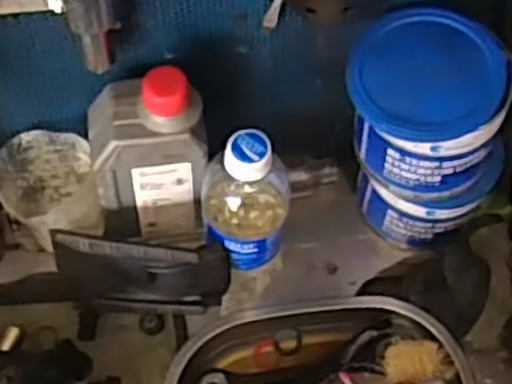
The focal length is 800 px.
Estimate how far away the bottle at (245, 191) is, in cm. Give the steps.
Edge pixels: (245, 128), (245, 272)
Real size: about 10.4 cm
Size in the image = 272 - 128 = 144 px
Depth = focal length * real size / size in the image = 800 * 10.4 / 144 = 57.8 cm
